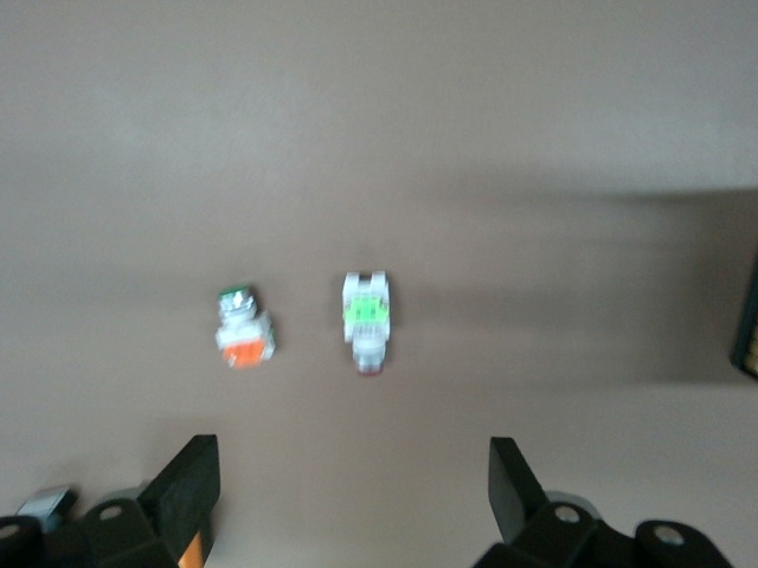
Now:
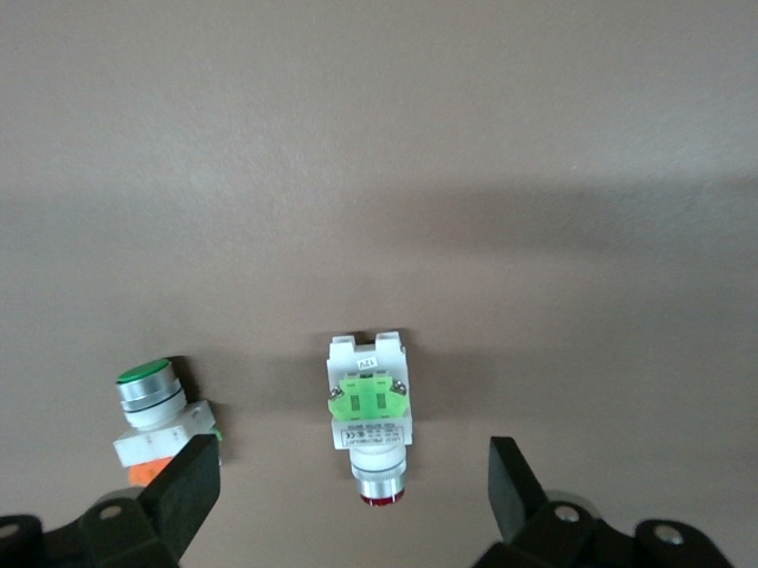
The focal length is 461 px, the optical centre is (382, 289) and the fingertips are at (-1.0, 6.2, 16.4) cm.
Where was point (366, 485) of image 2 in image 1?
[361, 364]
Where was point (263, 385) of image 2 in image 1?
[303, 301]
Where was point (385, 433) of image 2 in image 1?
[374, 333]
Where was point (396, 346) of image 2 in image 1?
[383, 281]
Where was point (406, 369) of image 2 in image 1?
[388, 296]
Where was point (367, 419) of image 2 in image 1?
[364, 324]
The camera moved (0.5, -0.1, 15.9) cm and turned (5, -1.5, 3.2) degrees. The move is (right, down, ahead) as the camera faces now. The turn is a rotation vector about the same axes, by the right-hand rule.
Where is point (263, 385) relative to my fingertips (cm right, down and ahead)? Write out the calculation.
In image 1: (303, 301)
Lens distortion: small
Corrected for the turn = (303, 301) rotated by (-5, 1.5, -3.2) degrees = (317, 345)
Disparity in x = 317 - 263 = 54 px
Pixels from centre = 317 - 382 = -65 px
Depth = (focal length * move right - pixels from centre * move ahead) / disparity = (461 * 0.5 - (-65) * 15.9) / 54 = (230.5 - (-1033.5)) / 54 = 1264 / 54 = 23.4 cm
Right of the camera = (x - centre x) * depth / focal length = (263 - 382) * 23.4 / 461 = -6.0 cm
Down from the camera = (y - centre y) * depth / focal length = (385 - 289) * 23.4 / 461 = 4.9 cm
From the fingertips = (right, down, depth) - fingertips = (-6.0, 4.9, 23.4) - (-1.0, 6.2, 16.4) = (-5.0, -1.3, 7.0) cm
Would closing now pinch that exact spot? no
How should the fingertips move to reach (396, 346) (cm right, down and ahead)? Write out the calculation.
In image 1: (383, 281)
Lens distortion: small
Corrected for the turn = (383, 281) rotated by (-5, 1.5, -3.2) degrees = (396, 321)
Disparity in y = 321 - 346 = -25 px
Pixels from centre = 321 - 289 = 32 px
Depth = (focal length * move down - pixels from centre * move ahead) / disparity = (461 * (-0.1) - 32 * 15.9) / (-25) = (-46.1 - 508.8) / (-25) = -554.9 / (-25) = 22.2 cm
Right of the camera = (x - centre x) * depth / focal length = (396 - 382) * 22.2 / 461 = 0.7 cm
Down from the camera = (y - centre y) * depth / focal length = (346 - 289) * 22.2 / 461 = 2.7 cm
From the fingertips = (right, down, depth) - fingertips = (0.7, 2.7, 22.2) - (-1.0, 6.2, 16.4) = (1.7, -3.5, 5.8) cm
Would closing now pinch that exact spot? no
